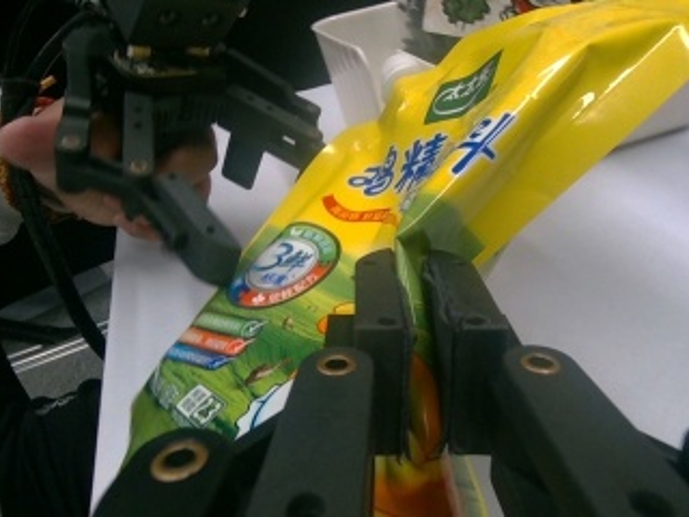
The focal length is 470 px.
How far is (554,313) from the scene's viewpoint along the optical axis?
19.8 centimetres

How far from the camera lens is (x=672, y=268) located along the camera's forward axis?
0.203 meters

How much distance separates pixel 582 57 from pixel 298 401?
0.270 ft

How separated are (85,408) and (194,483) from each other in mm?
332

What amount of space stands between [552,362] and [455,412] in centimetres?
1.9

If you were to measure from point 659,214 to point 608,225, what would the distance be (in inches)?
1.08

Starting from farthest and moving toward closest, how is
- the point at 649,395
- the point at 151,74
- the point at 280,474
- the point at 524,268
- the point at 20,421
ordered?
1. the point at 20,421
2. the point at 524,268
3. the point at 151,74
4. the point at 649,395
5. the point at 280,474

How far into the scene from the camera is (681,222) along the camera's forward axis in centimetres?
22.5

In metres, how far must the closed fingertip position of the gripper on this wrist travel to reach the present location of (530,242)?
0.150

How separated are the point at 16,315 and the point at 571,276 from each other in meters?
1.720

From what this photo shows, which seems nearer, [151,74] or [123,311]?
[151,74]

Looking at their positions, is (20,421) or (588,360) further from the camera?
(20,421)

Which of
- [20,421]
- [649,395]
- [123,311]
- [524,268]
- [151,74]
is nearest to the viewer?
[649,395]

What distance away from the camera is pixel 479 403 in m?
0.076

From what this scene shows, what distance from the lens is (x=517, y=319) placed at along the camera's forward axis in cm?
19.9

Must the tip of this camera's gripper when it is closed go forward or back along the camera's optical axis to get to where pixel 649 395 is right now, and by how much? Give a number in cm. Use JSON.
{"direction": "forward", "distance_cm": 4.8}

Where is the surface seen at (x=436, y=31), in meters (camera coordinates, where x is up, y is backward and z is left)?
(0.148, -0.300, -0.060)

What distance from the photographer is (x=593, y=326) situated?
18.8 centimetres

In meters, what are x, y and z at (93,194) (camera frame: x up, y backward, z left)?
(0.032, -0.242, 0.126)

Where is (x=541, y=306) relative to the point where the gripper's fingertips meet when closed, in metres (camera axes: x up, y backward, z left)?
(-0.015, -0.091, -0.072)

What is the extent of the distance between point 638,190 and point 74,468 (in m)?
0.375

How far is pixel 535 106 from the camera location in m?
0.089

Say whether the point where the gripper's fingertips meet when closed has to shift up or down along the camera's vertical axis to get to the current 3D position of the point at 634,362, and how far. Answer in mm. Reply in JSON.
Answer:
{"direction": "down", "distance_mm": 33}

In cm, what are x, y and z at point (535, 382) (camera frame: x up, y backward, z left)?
(-1.7, -6.2, -2.6)

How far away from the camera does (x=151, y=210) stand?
18.2 cm

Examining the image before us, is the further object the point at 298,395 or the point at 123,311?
the point at 123,311

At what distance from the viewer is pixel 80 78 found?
7.53 inches
